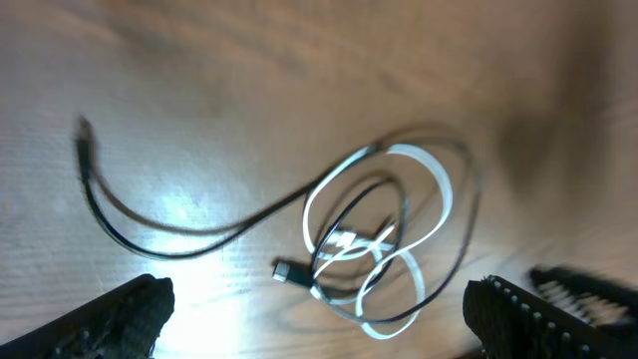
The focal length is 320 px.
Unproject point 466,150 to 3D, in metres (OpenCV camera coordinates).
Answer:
(0.147, -0.030, 0.328)

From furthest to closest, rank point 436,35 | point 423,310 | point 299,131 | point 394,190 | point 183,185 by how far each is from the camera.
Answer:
point 423,310, point 394,190, point 436,35, point 299,131, point 183,185

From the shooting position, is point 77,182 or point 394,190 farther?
point 394,190

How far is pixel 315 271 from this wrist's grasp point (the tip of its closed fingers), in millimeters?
208

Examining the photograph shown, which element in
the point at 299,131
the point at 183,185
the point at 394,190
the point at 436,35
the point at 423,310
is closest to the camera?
the point at 183,185

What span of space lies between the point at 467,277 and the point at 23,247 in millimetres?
442

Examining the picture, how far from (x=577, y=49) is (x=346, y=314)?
0.379 m

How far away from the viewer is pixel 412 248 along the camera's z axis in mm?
350

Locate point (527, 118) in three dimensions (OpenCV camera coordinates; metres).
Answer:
(0.227, -0.068, 0.354)

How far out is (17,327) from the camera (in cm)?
20.7

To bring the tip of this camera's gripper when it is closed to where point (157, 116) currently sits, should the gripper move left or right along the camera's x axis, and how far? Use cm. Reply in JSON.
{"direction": "left", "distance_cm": 9.9}

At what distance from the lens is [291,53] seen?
8.56 inches

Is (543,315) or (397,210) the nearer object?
(543,315)

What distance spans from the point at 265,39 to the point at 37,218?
174 millimetres

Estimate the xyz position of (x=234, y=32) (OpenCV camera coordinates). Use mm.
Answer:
(-53, -90, 198)

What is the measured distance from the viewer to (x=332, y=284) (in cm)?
31.7

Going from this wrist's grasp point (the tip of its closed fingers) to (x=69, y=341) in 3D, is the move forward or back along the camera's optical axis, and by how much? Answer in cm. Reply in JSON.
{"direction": "back", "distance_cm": 3.3}

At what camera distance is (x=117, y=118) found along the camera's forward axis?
18.8 cm

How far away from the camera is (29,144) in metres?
0.174

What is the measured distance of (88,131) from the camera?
0.184 m

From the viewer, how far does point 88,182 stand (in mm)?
193

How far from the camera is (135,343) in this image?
84mm

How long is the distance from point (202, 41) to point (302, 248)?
178 mm

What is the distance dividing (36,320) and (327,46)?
26.6cm

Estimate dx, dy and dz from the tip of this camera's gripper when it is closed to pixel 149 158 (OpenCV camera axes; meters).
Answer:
(-0.108, -0.048, 0.108)

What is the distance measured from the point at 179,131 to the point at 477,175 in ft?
0.980

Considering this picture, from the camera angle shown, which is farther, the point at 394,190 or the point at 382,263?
the point at 382,263
